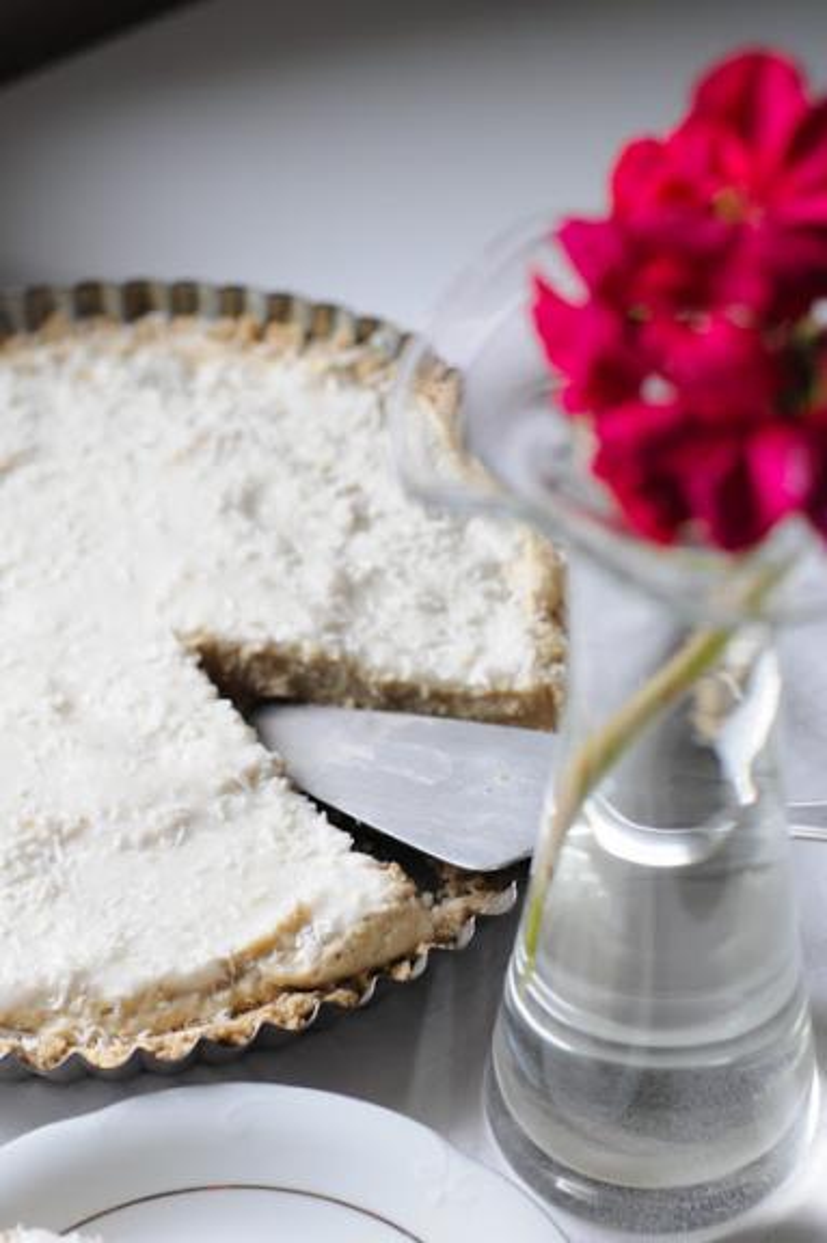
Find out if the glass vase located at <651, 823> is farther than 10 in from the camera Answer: yes
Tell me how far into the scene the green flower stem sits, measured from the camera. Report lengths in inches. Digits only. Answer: 20.2
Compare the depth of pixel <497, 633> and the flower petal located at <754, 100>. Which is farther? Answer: pixel <497, 633>
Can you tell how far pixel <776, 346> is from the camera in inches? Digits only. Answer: 17.6
